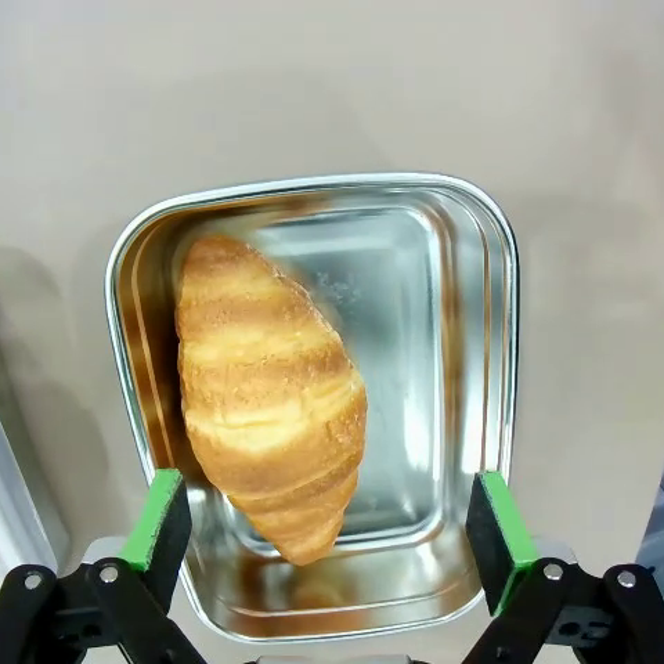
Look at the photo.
If the hand sits mid-frame, which side of it, left or right, has less room to spare because of the open steel airtight container @ (495, 289)?
A: right
B: left
A
Is the open steel airtight container @ (495, 289) closer to the image's right edge than to its left edge?
A: no
B: yes
B
